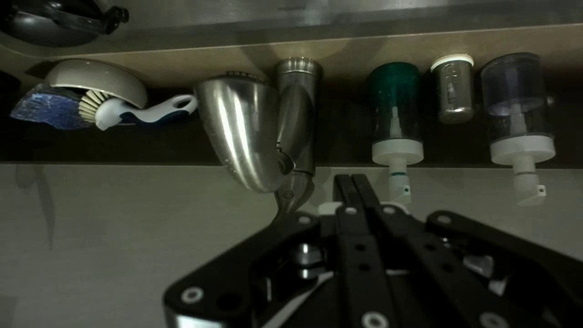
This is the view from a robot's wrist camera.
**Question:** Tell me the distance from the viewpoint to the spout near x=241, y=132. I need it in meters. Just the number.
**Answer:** 0.193

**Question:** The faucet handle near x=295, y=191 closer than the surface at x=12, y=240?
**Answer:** yep

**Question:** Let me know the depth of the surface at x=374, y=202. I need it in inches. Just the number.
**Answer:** 5.6

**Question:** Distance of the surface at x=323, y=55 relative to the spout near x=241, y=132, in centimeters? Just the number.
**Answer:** 24.7

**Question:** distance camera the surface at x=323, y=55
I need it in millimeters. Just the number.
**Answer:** 402

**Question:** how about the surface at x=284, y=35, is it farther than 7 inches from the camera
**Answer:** yep

